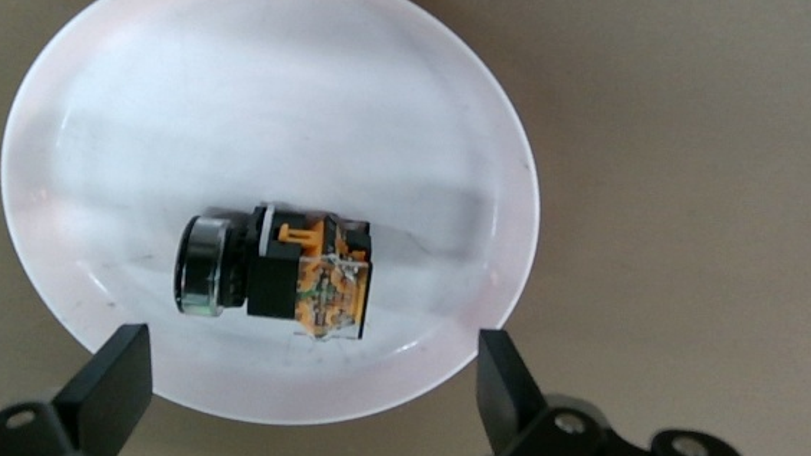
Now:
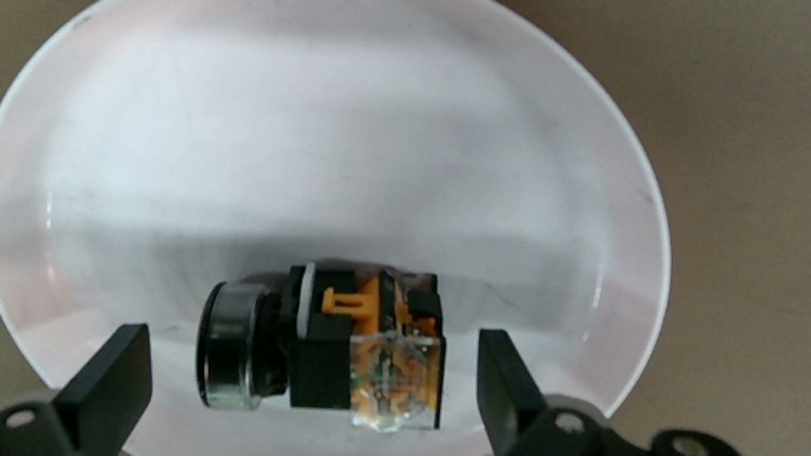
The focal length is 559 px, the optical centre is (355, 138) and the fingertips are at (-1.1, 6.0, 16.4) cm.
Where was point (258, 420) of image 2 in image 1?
[220, 326]
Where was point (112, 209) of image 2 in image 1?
[112, 149]
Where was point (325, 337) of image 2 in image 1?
[280, 256]
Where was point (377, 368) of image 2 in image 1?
[318, 285]
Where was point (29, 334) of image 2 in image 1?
[32, 254]
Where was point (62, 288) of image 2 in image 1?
[63, 210]
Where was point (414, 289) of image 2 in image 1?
[351, 231]
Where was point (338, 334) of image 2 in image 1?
[290, 255]
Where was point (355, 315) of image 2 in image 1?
[304, 244]
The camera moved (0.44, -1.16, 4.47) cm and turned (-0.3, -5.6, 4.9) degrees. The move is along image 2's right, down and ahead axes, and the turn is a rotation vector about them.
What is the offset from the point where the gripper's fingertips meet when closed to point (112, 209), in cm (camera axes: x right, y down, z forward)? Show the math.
Same point in image 1: (112, 149)
Lens distortion: small
Without the rotation = (112, 149) rotated by (0.3, 5.6, -4.9) degrees = (176, 163)
Shift in x = 176 - 112 = 64 px
Pixels from centre = 176 - 355 = -179 px
Depth = (focal length · move right - pixels from centre · move ahead) / shift = (559 · 0.44 - (-179) · 4.47) / 64 = (245.96 - (-800.13)) / 64 = 1046.09 / 64 = 16.3 cm
Right of the camera = (x - centre x) · depth / focal length = (112 - 355) · 16.3 / 559 = -7.1 cm
Down from the camera = (y - centre y) · depth / focal length = (209 - 138) · 16.3 / 559 = 2.1 cm
From the fingertips = (right, down, depth) - fingertips = (-7.1, 2.1, 16.3) - (-1.1, 6.0, 16.4) = (-6.0, -3.9, -0.1) cm
Between the fingers? no
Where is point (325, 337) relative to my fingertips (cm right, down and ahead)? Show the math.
Same point in image 1: (280, 256)
Lens distortion: small
Without the rotation = (280, 256) rotated by (0.3, 5.6, -4.9) degrees = (345, 256)
Shift in y = 256 - 337 = -81 px
Pixels from centre = 256 - 138 = 118 px
Depth = (focal length · move down - pixels from centre · move ahead) / shift = (559 · (-1.16) - 118 · 4.47) / (-81) = (-648.44 - 527.46) / (-81) = -1175.9 / (-81) = 14.5 cm
Right of the camera = (x - centre x) · depth / focal length = (325 - 355) · 14.5 / 559 = -0.8 cm
Down from the camera = (y - centre y) · depth / focal length = (337 - 138) · 14.5 / 559 = 5.2 cm
From the fingertips = (right, down, depth) - fingertips = (-0.8, 5.2, 14.5) - (-1.1, 6.0, 16.4) = (0.3, -0.8, -1.9) cm
Between the fingers? yes
